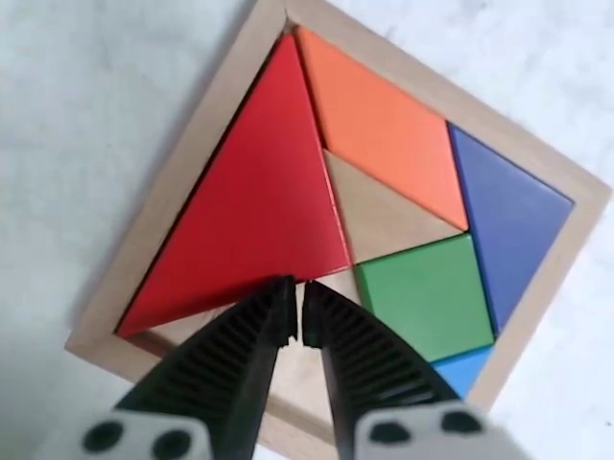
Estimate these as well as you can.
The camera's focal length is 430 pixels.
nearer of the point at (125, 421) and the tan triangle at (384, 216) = point at (125, 421)
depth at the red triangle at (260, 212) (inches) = 5
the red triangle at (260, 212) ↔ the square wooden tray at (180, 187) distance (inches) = 1
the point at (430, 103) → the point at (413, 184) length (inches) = 1
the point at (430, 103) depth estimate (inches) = 5
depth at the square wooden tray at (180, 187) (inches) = 5
